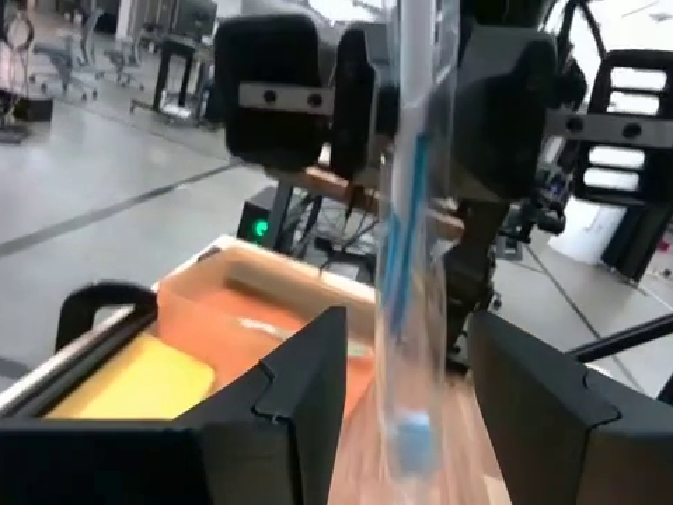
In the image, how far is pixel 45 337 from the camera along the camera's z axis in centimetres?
166.1

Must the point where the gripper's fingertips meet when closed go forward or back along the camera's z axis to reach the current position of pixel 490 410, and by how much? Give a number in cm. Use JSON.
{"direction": "back", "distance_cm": 2.1}

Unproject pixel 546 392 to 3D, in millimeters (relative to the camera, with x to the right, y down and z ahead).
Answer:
(31, 21, 66)

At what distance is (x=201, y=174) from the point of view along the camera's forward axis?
13.764ft

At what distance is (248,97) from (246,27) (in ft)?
0.088

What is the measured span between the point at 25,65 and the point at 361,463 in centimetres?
531.9

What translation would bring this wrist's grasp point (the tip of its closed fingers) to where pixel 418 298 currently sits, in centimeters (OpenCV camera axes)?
(0.3, -0.9, 0.3)

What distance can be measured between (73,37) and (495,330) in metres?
6.037

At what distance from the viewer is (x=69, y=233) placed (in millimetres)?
2438

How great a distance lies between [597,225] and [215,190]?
4.028m

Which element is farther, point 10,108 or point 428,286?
point 10,108

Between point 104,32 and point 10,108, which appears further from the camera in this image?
point 104,32

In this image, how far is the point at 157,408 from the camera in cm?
44.1

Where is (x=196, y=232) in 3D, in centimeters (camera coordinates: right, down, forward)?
(-88.8, -12.9, 297.7)

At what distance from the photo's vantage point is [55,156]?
11.303ft

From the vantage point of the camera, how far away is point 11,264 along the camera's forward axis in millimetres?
2021

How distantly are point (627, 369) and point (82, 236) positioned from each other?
3520 millimetres

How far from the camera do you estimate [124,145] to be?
4.216 m

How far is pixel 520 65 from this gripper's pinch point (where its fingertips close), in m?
0.117

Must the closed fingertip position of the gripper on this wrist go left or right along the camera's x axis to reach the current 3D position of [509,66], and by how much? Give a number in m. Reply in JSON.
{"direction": "right", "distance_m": 0.047}

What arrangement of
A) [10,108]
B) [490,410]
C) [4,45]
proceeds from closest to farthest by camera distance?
[490,410]
[10,108]
[4,45]

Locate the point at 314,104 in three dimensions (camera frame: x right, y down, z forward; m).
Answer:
(-0.009, -0.062, 0.193)

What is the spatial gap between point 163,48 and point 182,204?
2.696 meters

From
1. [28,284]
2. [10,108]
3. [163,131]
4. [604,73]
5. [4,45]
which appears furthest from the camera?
[163,131]

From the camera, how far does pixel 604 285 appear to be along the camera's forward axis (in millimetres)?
4742

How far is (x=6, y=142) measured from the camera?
3435mm

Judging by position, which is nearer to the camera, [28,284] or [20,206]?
[28,284]
